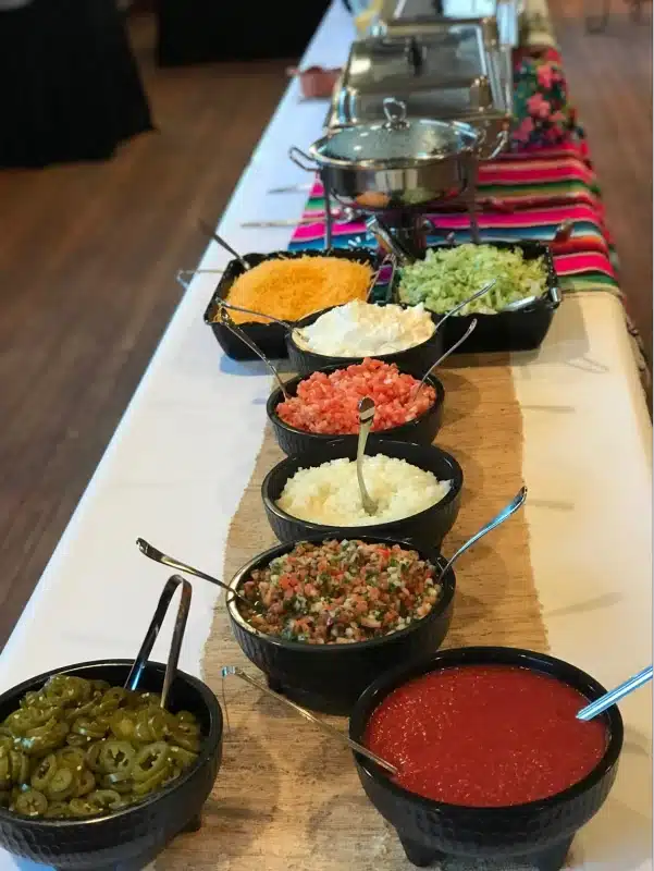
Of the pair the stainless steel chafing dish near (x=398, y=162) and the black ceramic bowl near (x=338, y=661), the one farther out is the stainless steel chafing dish.
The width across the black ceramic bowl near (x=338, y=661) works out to 0.23 m.
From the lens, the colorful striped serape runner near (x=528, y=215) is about 3.09 m away.
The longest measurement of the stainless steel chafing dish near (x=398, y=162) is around 0.36 m.
